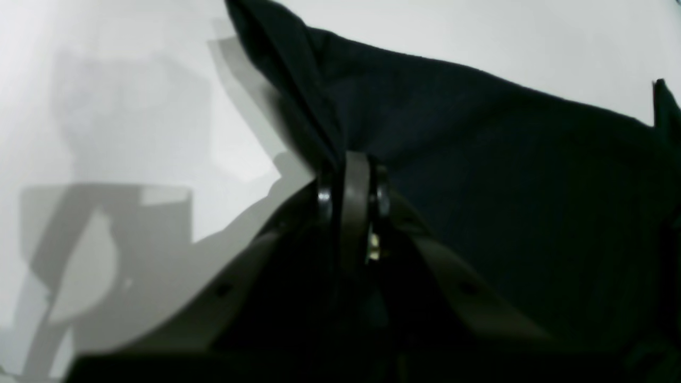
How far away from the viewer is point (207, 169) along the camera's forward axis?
4.91 inches

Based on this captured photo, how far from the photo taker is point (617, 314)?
19.0 cm

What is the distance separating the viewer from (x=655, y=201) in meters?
0.22

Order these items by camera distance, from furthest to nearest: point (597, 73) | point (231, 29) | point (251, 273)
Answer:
point (597, 73)
point (231, 29)
point (251, 273)

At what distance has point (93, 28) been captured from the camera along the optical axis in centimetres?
11.3

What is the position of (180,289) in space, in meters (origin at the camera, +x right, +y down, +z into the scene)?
(-0.067, 0.038, 0.116)

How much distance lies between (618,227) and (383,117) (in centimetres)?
19.5

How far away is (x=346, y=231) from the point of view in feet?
0.32

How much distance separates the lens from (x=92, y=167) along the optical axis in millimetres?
110

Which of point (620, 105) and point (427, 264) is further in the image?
point (620, 105)

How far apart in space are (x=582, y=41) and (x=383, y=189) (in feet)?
0.88

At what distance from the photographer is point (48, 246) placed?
0.10 meters

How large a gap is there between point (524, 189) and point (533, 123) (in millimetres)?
48

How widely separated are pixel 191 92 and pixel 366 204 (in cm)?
9.1

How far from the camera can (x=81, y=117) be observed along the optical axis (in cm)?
11.0

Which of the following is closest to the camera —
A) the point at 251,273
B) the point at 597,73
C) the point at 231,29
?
the point at 251,273

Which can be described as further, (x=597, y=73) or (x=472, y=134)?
(x=597, y=73)

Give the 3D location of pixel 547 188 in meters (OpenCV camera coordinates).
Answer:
(0.130, -0.004, 0.185)

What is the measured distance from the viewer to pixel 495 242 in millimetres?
163

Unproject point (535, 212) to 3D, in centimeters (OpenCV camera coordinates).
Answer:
(11.7, 1.1, 17.8)

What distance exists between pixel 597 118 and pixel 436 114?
0.468ft

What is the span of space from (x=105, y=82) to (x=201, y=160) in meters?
0.05
